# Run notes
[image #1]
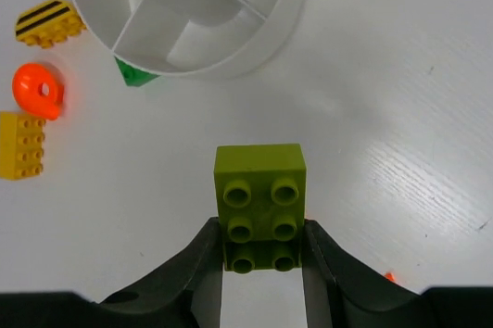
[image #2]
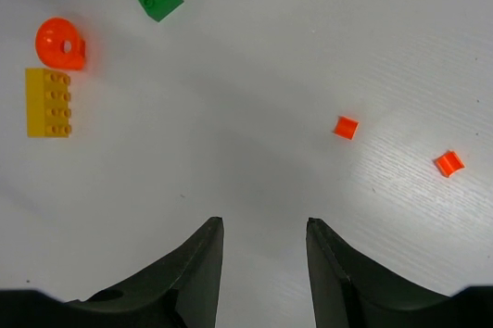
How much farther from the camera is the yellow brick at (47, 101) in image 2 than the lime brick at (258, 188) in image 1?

8.3 inches

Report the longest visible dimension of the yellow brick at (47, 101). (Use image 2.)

2.5 inches

